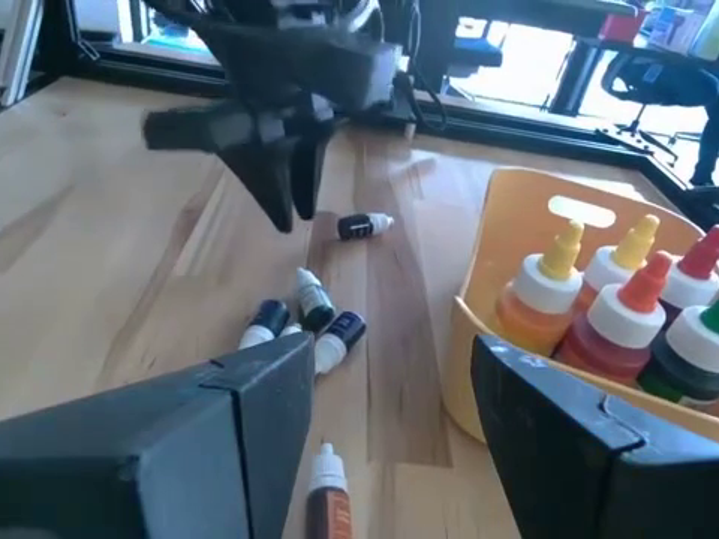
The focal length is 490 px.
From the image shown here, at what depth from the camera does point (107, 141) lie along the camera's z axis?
45.1cm

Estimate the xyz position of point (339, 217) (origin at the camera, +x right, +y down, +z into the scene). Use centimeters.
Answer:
(-1.7, -4.4, 41.6)

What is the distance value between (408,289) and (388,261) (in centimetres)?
3.5

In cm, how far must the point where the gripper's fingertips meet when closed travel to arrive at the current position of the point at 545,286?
13.1

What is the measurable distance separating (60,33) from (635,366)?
634mm

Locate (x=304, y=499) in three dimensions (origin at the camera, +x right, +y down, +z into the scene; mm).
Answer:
(-25, 103, 216)

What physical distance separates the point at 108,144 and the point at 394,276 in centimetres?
29.9

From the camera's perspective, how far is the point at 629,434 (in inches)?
2.48

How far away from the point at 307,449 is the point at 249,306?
4.24 inches

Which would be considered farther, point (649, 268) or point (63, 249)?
point (63, 249)

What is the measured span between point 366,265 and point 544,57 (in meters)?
2.946

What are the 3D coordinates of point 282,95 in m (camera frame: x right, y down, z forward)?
(-0.046, -0.105, 0.292)

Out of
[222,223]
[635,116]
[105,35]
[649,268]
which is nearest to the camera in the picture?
[649,268]

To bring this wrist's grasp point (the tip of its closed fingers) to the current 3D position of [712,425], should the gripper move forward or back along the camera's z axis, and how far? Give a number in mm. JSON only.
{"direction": "forward", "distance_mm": 74}

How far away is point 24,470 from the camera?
0.035 m

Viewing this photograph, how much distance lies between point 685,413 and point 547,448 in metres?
0.147

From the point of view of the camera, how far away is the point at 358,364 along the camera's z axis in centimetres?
28.6

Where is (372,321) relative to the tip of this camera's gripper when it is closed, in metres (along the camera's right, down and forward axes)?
(-0.001, 0.014, 0.210)

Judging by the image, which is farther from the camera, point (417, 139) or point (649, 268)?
point (417, 139)

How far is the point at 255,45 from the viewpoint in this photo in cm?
27.6

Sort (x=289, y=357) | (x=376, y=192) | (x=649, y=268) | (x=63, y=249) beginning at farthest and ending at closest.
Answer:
1. (x=376, y=192)
2. (x=63, y=249)
3. (x=649, y=268)
4. (x=289, y=357)

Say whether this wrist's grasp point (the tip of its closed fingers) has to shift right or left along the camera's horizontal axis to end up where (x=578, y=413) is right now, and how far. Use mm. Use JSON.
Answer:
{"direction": "right", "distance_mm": 22}

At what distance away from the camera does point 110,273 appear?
311 millimetres

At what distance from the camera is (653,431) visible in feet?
0.209

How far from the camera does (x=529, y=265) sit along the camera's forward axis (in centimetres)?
22.8

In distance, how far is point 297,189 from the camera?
363 millimetres

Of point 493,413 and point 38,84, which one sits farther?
point 38,84
